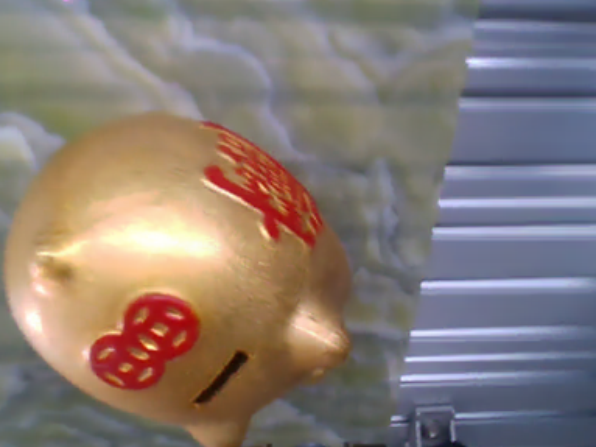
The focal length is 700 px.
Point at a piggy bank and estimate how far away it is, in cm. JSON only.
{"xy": [179, 271], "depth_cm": 25.9}
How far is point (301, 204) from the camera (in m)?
0.30
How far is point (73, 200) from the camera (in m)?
0.26
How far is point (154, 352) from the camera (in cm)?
26.8
